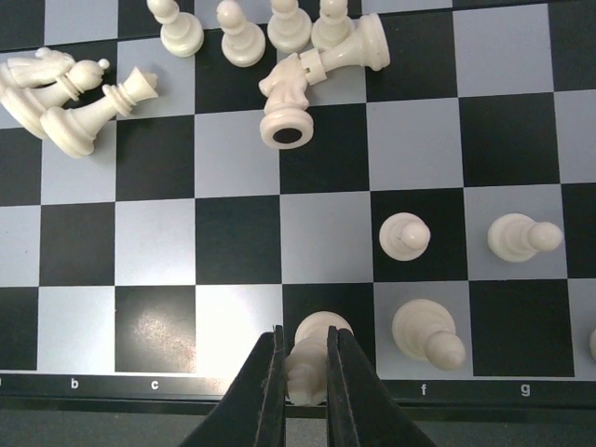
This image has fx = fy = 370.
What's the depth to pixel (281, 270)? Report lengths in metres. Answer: 0.13
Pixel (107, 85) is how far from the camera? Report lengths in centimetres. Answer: 14
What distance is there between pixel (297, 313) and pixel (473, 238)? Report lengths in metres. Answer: 0.06
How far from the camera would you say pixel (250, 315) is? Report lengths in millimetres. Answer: 128
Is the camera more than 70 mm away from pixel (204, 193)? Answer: yes
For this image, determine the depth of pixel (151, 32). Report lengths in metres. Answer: 0.14
